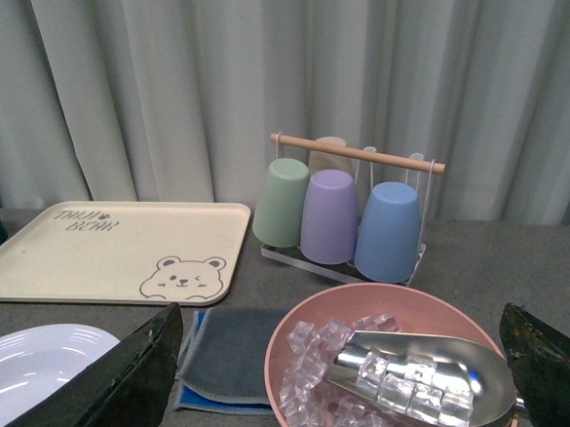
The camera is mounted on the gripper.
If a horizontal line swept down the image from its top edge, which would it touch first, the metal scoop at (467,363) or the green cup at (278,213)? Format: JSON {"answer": "the green cup"}
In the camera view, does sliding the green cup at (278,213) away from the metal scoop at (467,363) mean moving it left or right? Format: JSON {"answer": "left"}
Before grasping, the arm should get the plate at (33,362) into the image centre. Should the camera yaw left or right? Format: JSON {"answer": "left"}
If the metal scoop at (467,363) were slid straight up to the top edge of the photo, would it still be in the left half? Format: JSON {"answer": "no"}
